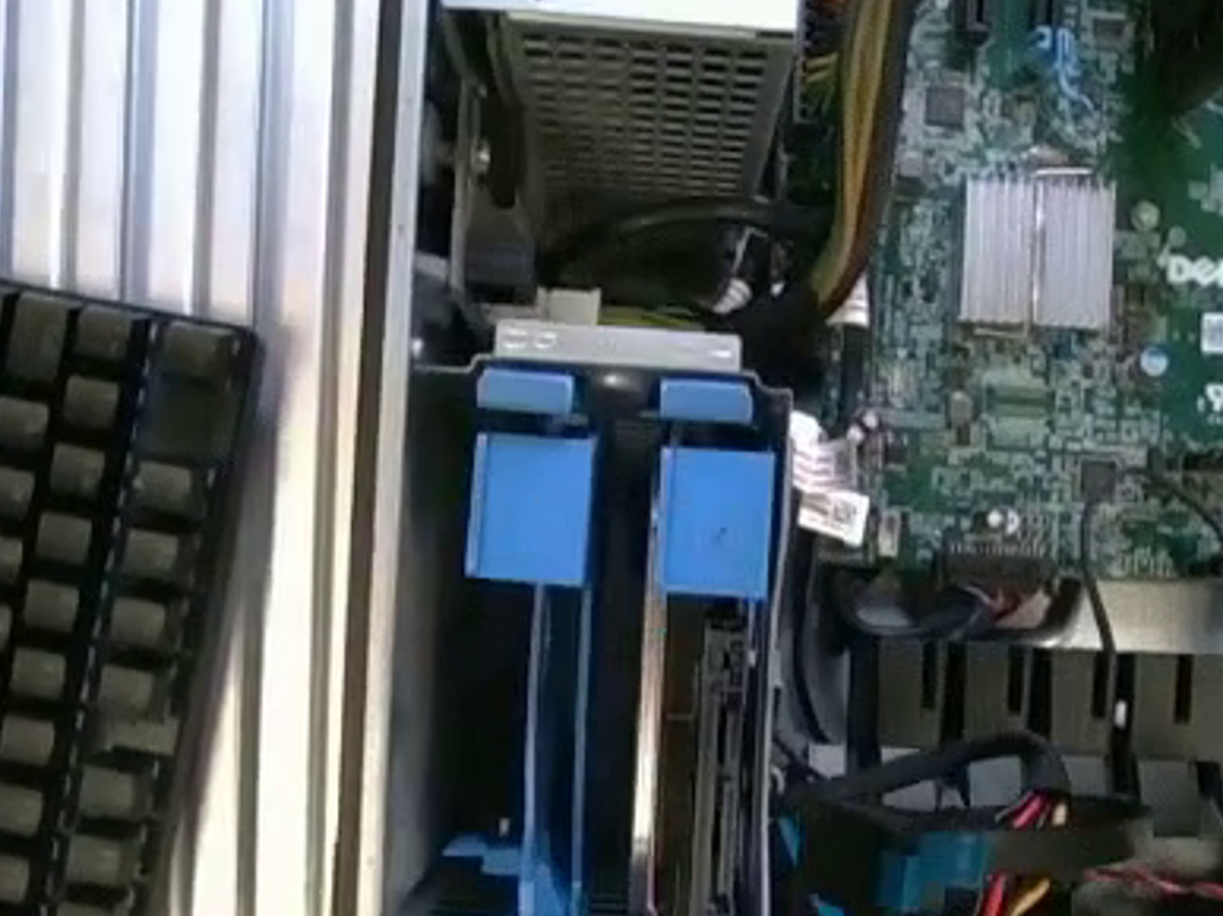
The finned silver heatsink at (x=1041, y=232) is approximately four centimetres in width.
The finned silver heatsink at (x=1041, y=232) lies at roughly thirty-six centimetres from the camera.
